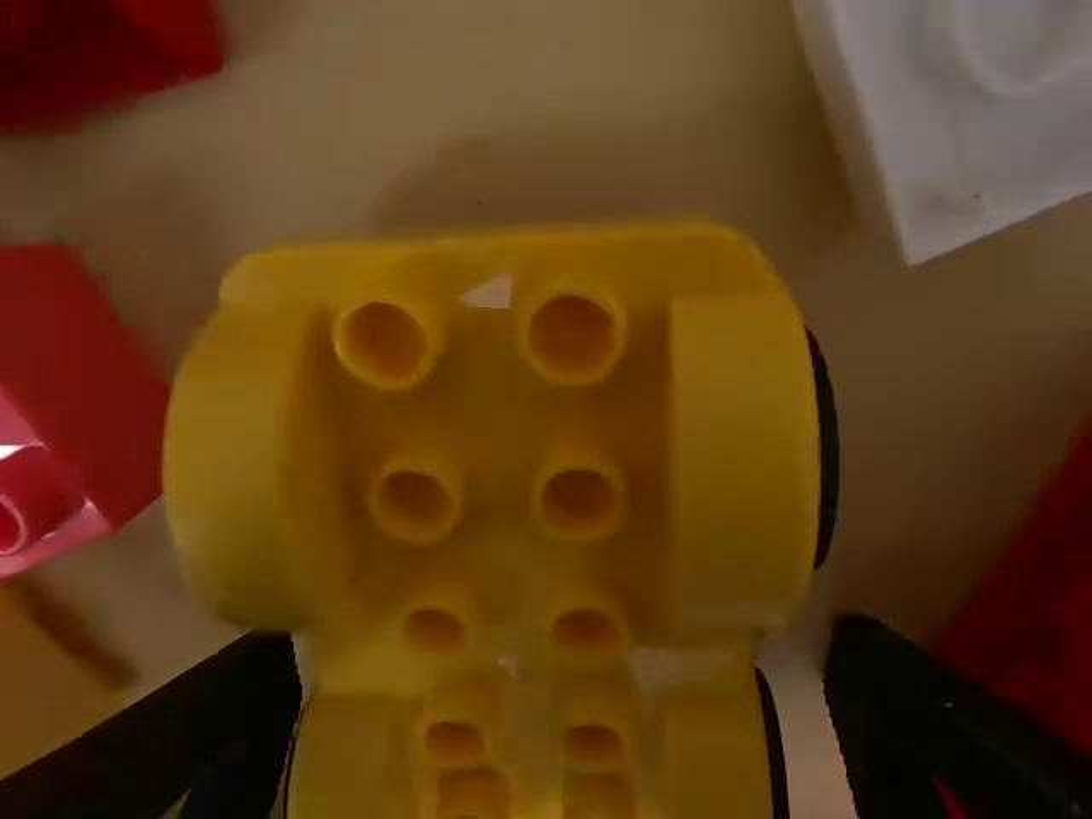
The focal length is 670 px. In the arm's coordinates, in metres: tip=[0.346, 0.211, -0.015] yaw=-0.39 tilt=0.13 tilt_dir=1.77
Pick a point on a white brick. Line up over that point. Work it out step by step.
White brick: at (956, 121)
Where the gripper would land: (564, 657)
Offset right in the image ≈ 0.036 m
Offset up in the image ≈ 0.069 m
Image right, in the arm's axes = (cos(yaw), sin(yaw)) = (cos(-0.39), sin(-0.39)) = (0.925, -0.380)
Image up, in the arm's axes = (-sin(yaw), cos(yaw)) = (0.380, 0.925)
Move = offset right · image right + offset up · image up = 0.036 · (0.925, -0.380) + 0.069 · (0.380, 0.925) = (0.060, 0.050) m
New position = tip + move = (0.346, 0.211) + (0.060, 0.050) = (0.406, 0.261) m
Length of the move = √(0.060² + 0.050²) = 0.078 m
Lined up to begin with (within 0.02 m)? 0.078 ≥ 0.02, so no
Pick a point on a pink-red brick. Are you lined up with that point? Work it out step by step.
Pink-red brick: at (86, 394)
Where the gripper would land: (564, 657)
Offset right in the image ≈ -0.056 m
Offset up in the image ≈ 0.041 m
Image right, in the arm's axes = (cos(yaw), sin(yaw)) = (cos(-0.39), sin(-0.39)) = (0.925, -0.380)
Image up, in the arm's axes = (-sin(yaw), cos(yaw)) = (0.380, 0.925)
Move = offset right · image right + offset up · image up = -0.056 · (0.925, -0.380) + 0.041 · (0.380, 0.925) = (-0.036, 0.059) m
New position = tip + move = (0.346, 0.211) + (-0.036, 0.059) = (0.310, 0.270) m
Length of the move = √((-0.036)² + 0.059²) = 0.069 m
Lined up (within 0.02 m)? 0.069 ≥ 0.02, so no
